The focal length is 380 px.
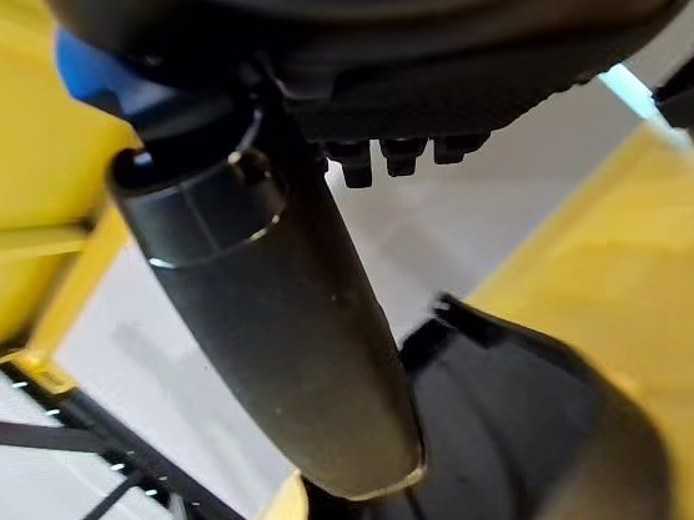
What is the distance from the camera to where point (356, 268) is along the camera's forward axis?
67 mm

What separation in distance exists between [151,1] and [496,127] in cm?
5.7

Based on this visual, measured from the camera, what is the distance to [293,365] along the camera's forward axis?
0.066 meters

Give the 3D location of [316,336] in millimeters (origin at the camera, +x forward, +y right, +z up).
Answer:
(64, -5, -13)

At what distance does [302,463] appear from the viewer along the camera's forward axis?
3.09 inches

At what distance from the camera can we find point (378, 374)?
0.072m

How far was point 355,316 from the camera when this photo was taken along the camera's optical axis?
0.217 ft

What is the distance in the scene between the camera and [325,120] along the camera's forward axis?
6.6 cm

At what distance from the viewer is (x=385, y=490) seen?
0.083 meters

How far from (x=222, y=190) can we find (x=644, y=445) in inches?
8.05

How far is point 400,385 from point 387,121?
52 millimetres

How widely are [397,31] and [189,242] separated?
3.9cm

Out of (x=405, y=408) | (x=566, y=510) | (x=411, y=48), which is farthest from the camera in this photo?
(x=566, y=510)

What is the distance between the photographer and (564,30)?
0.162 ft

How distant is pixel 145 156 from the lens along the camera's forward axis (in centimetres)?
5.8

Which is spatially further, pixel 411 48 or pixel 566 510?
pixel 566 510

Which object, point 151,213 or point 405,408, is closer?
point 151,213

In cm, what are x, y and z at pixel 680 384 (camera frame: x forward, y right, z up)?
(15.3, 14.4, -5.4)

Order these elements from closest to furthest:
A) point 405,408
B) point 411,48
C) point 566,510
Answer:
point 411,48 → point 405,408 → point 566,510

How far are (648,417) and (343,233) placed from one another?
189 millimetres

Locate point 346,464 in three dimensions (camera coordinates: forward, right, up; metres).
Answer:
(0.078, 0.000, -0.043)

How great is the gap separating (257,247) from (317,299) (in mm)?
13
